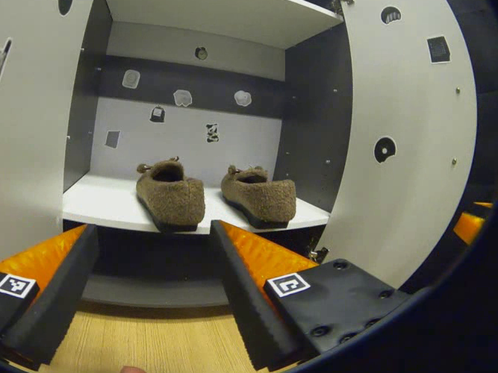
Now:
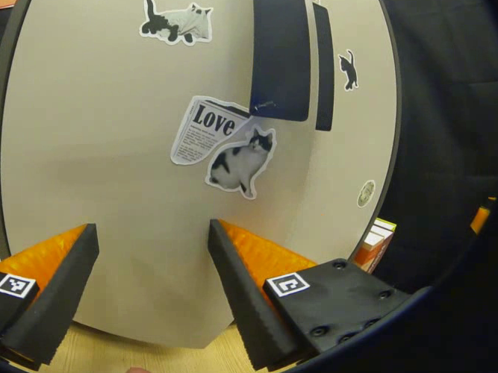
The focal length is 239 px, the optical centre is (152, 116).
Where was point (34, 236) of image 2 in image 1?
hidden
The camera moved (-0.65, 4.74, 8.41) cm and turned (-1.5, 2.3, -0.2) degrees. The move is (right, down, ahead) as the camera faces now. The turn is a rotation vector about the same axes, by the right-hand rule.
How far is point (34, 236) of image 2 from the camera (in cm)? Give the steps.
In image 1: hidden, so can't triangulate
Depth ≈ 15.2 cm
